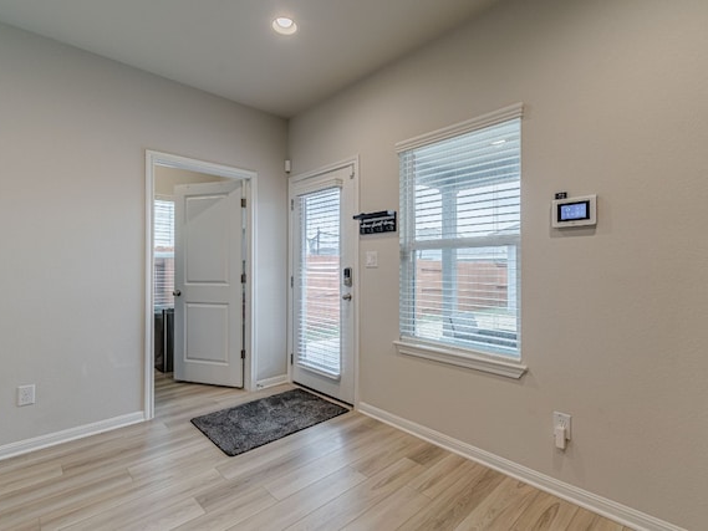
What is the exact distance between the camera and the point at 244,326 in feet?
11.9

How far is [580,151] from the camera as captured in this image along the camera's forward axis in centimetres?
184

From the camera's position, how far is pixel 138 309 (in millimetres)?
2927

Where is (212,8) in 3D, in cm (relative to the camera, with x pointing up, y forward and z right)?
(158, 222, -87)

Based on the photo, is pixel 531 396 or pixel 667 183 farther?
pixel 531 396

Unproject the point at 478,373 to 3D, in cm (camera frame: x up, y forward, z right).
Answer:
(-68, 225, 79)

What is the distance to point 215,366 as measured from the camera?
12.2ft

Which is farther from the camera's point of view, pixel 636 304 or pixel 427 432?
pixel 427 432

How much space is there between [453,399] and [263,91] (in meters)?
3.01

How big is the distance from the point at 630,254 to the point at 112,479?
303 centimetres

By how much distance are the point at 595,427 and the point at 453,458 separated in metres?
0.88

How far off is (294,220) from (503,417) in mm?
2616

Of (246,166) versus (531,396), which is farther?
(246,166)

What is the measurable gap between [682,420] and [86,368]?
3.59m

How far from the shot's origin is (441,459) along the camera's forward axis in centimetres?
228

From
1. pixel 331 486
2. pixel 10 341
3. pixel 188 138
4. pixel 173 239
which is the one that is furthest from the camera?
pixel 173 239

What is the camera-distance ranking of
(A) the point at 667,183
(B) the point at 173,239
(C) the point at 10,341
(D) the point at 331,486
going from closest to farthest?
(A) the point at 667,183 → (D) the point at 331,486 → (C) the point at 10,341 → (B) the point at 173,239

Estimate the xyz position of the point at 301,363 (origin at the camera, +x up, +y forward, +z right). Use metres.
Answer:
(-1.00, 3.67, -0.53)

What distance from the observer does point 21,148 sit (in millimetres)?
2430

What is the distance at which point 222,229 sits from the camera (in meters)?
3.69

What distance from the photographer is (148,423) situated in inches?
112

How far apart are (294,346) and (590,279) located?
2.80 metres

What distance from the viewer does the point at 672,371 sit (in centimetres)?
158
